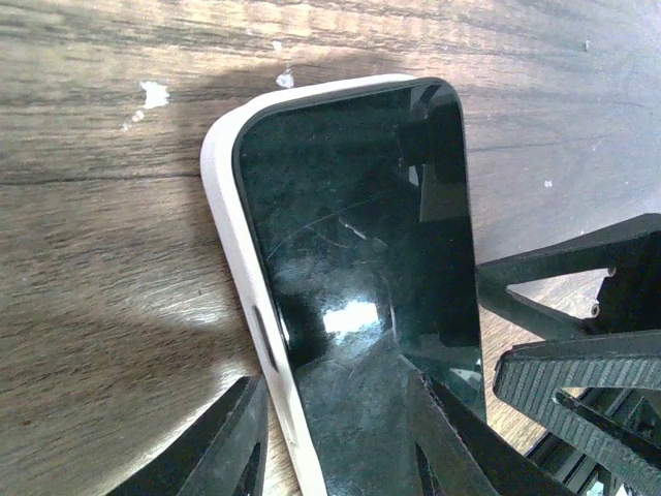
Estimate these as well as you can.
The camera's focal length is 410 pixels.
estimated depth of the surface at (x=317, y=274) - 9.9 centimeters.
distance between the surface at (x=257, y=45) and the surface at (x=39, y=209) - 5.9 centimeters.
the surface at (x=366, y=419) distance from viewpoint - 11.6 centimeters.
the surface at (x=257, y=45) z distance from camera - 9.6 centimeters.
